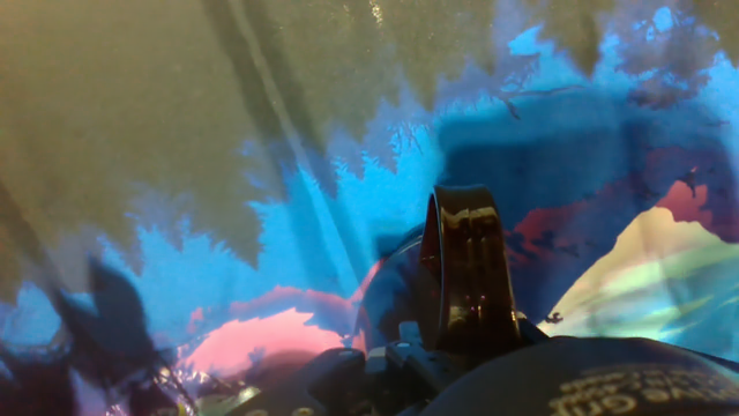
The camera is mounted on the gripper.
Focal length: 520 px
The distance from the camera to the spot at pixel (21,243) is 0.397 metres.
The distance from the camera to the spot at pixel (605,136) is 0.363 metres.
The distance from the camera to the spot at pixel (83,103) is 0.365 metres.
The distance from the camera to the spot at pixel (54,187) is 0.384 metres.
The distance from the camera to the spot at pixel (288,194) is 0.381 metres.
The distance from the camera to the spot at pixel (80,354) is 0.422 metres.
